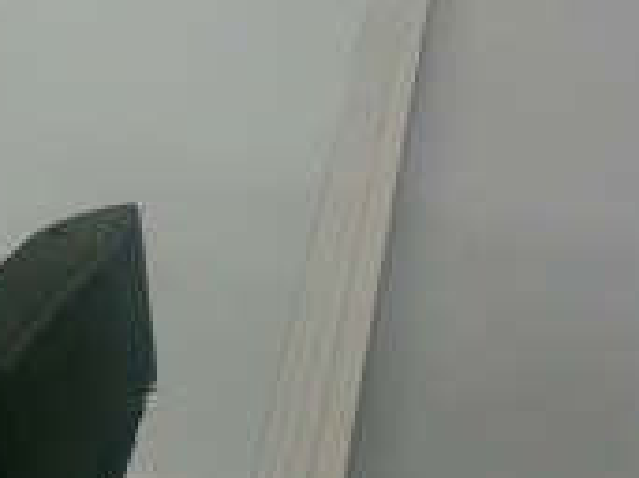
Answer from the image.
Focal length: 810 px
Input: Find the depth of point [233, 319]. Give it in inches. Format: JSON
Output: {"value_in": 6.9}
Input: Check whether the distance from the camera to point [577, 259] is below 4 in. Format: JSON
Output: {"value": false}
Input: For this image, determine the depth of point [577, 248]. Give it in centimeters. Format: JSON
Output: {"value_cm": 18.9}
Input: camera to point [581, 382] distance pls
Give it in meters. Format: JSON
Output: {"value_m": 0.168}
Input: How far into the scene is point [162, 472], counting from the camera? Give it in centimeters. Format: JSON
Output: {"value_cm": 15.4}
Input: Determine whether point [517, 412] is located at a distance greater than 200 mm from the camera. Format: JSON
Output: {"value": false}
